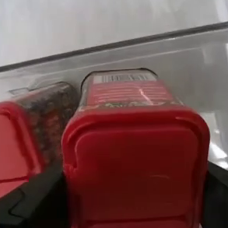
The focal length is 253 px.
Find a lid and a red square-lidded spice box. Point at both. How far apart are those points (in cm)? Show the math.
Lid: pixel (75, 169), depth: about 8.3 cm
Red square-lidded spice box: pixel (133, 162), depth: about 8.2 cm
Gap across the image: about 1.9 cm
Depth gap = 8.3 - 8.2 = 0.1 cm
Total distance = sqrt(gap across the image^2 + depth gap^2) = sqrt(1.9^2 + 0.1^2) = 1.9 cm
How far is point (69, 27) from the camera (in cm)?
18.7
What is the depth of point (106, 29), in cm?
18.2
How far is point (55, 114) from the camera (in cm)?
15.3
